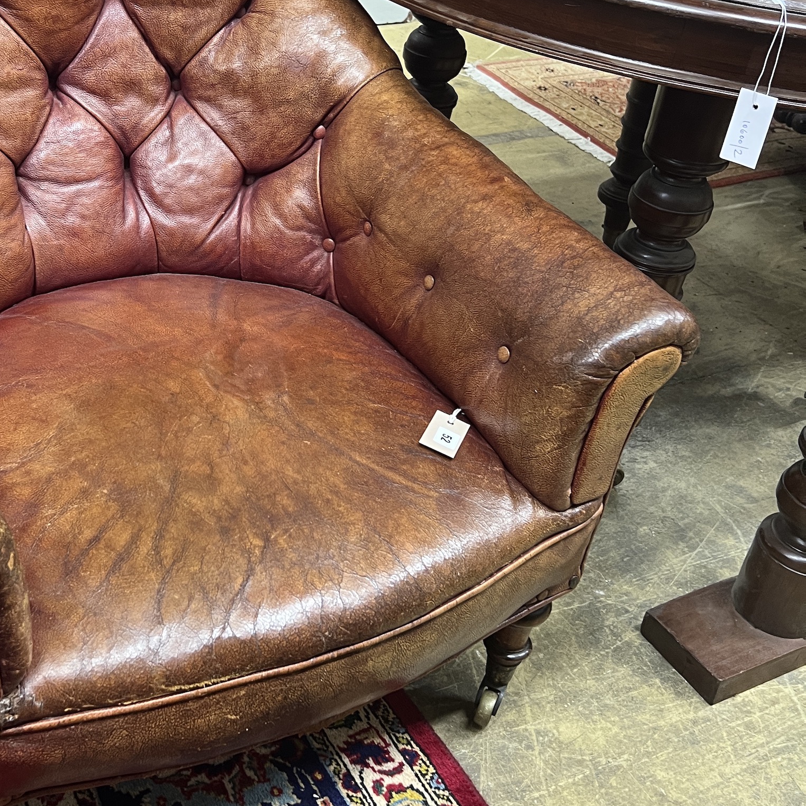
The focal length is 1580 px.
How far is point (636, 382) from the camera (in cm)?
145.5
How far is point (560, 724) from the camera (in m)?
1.76
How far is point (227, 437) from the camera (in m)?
1.52
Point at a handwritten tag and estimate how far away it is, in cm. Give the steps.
Pixel: (748, 127)
Endpoints: (738, 165), (760, 91)
Apparent size = √((760 - 738)² + (165 - 91)²) = 77 px
Real size ≈ 7.3 cm
Distance from the camera = focal length × real size / apparent size = 1580 × 7.3 / 77 = 149.8 cm
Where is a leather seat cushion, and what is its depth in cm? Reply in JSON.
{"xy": [217, 485], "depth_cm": 146.7}
